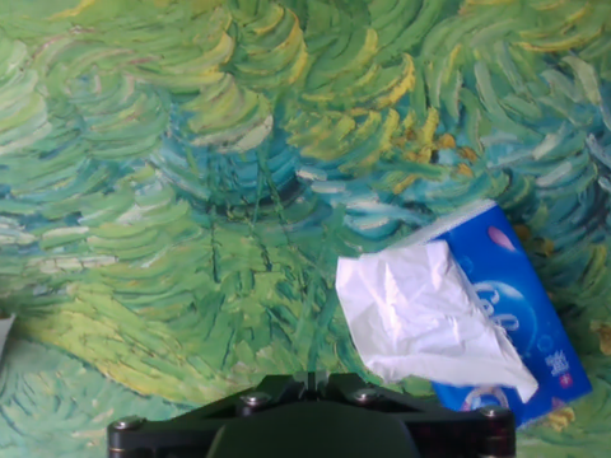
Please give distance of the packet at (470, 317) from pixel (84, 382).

27.0 cm

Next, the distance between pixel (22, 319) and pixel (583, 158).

40.5 cm

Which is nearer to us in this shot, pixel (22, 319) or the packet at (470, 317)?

The packet at (470, 317)

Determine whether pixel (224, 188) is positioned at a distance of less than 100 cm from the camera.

Yes

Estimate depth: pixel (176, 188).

40.1 cm

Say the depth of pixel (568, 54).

38.5 cm

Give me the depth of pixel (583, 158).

39.0 cm

